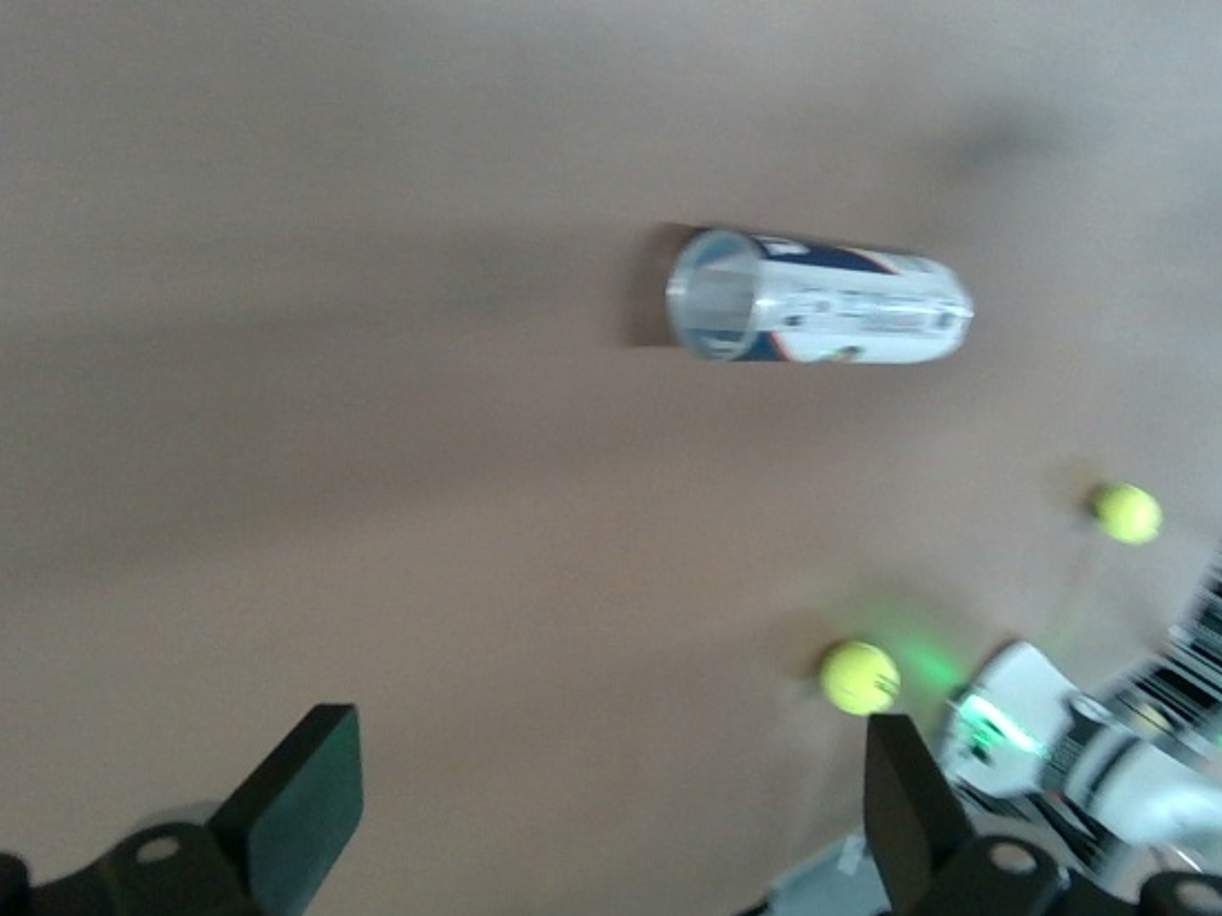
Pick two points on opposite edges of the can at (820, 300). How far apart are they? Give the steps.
Real size ≈ 7.0 cm
Opposite edges: (819, 359), (821, 242)
Size in the image = √((821 - 819)² + (359 - 242)²) = 117 px
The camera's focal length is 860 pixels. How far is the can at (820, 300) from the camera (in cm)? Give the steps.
Depth = focal length × real size / size in the image = 860 × 7.0 / 117 = 51.5 cm
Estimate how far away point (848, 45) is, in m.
0.52
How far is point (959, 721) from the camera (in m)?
1.08
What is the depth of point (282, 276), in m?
0.39
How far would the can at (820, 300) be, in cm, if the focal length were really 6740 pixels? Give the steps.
Depth = focal length × real size / size in the image = 6740 × 7.0 / 117 = 403.2 cm
